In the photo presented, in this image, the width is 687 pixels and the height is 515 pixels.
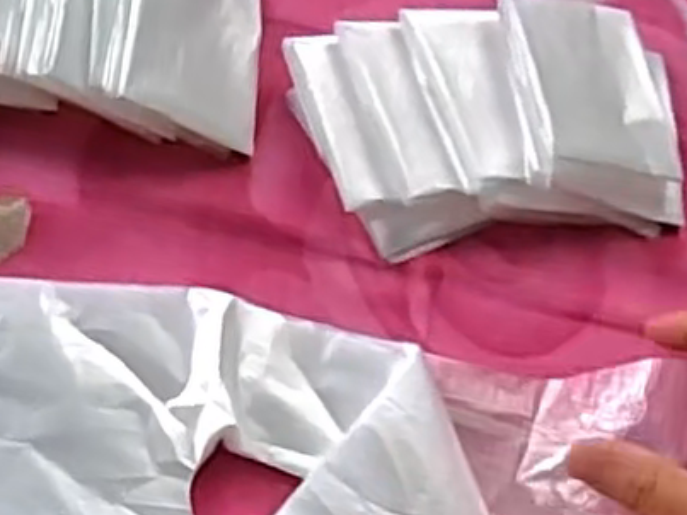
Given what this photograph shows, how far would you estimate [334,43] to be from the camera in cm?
47.5

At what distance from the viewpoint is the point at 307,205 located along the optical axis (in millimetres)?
453

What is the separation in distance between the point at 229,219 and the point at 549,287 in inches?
4.93

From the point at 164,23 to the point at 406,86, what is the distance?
10.0 centimetres

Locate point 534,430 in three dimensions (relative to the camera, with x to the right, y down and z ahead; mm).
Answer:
(66, 62, 426)

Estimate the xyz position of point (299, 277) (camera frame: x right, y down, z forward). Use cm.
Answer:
(-1.8, 0.7, 43.8)

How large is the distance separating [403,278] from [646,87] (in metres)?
0.13

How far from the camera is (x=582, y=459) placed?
0.40 m

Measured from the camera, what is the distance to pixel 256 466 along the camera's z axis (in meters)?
0.40

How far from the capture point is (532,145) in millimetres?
459

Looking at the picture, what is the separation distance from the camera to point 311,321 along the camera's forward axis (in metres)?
0.42

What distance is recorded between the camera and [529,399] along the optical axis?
1.425ft

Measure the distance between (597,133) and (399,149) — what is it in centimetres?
7.5

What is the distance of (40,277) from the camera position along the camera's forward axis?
16.31 inches

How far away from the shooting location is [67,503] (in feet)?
1.24

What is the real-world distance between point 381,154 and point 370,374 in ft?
0.30

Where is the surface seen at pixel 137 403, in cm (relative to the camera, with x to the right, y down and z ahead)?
(-7.3, 5.1, 39.6)
